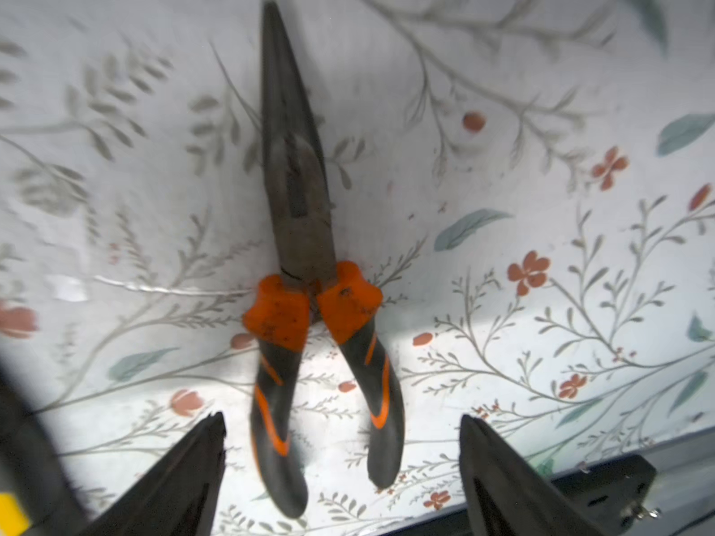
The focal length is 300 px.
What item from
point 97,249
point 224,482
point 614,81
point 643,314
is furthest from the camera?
point 643,314

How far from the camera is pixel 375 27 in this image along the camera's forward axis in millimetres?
84

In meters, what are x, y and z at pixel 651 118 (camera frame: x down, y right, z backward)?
(-0.053, 0.111, -0.117)

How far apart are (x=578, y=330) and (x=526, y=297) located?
0.132 ft

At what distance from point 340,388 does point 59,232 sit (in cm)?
10.7

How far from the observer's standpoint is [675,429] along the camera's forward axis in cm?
20.7

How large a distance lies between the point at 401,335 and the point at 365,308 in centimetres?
3.6

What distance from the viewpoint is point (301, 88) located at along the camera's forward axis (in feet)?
0.256

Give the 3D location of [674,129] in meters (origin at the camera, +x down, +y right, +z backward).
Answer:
(-0.050, 0.123, -0.122)

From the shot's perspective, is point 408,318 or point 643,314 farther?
point 643,314

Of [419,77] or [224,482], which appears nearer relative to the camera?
[419,77]

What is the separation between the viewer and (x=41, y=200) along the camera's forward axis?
79 millimetres

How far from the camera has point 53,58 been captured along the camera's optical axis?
0.227 feet

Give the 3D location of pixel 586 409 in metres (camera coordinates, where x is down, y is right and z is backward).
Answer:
(0.074, 0.128, -0.176)

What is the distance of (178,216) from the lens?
0.089 m

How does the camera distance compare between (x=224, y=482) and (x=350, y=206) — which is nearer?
(x=350, y=206)

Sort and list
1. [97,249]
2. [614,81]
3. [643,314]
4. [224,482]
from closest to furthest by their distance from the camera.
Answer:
[97,249]
[614,81]
[224,482]
[643,314]

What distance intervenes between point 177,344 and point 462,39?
0.130 metres

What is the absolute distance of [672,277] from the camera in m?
0.153

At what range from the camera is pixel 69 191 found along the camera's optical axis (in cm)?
8.0

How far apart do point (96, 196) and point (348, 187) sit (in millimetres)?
73

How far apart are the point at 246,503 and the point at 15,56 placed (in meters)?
0.168

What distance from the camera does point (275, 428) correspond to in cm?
10.5
